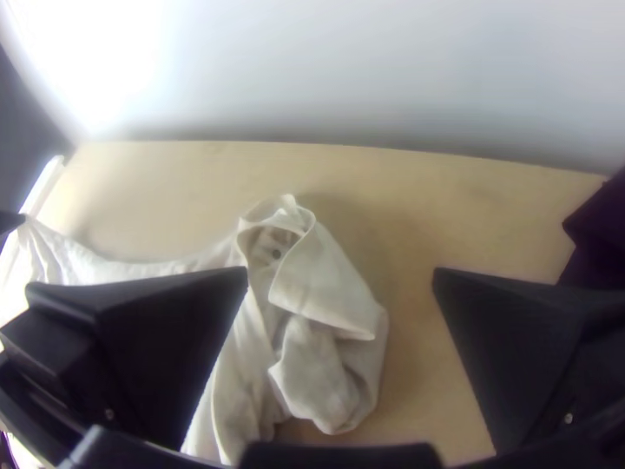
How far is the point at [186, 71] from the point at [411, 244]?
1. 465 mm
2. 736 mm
1
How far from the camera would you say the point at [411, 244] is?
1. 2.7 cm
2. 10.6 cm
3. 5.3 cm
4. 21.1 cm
4
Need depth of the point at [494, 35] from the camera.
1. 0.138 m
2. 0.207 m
2
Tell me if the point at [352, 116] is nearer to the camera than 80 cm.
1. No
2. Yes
2
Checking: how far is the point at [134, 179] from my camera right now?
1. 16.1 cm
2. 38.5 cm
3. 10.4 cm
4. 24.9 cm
2
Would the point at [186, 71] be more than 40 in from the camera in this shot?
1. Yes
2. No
2
